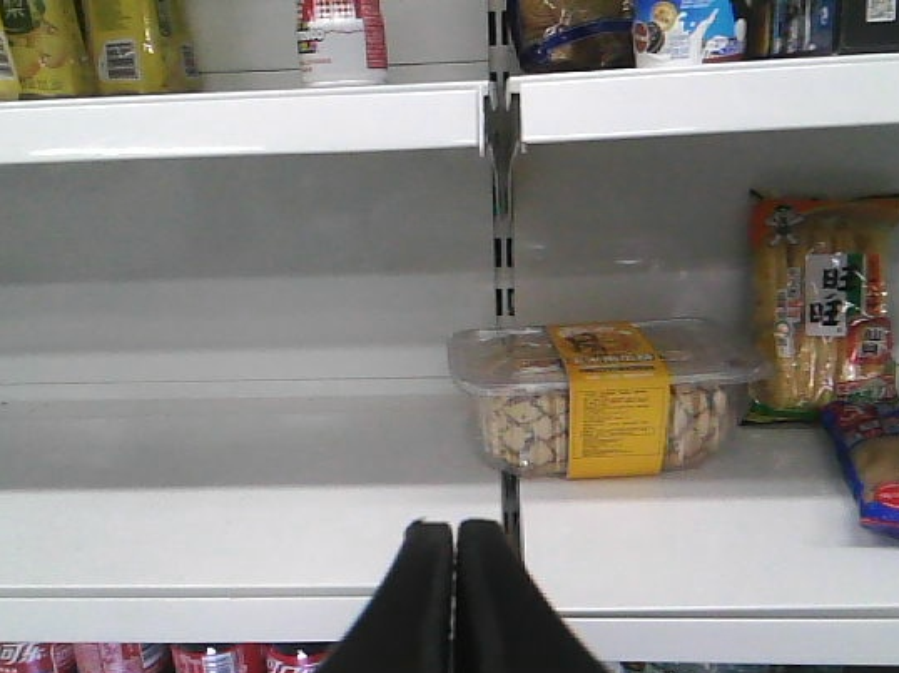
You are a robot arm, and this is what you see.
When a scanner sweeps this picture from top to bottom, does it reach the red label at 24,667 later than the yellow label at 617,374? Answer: yes
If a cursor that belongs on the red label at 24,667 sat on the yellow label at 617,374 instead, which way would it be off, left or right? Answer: right
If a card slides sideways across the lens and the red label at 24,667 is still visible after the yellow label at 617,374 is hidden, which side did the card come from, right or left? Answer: right
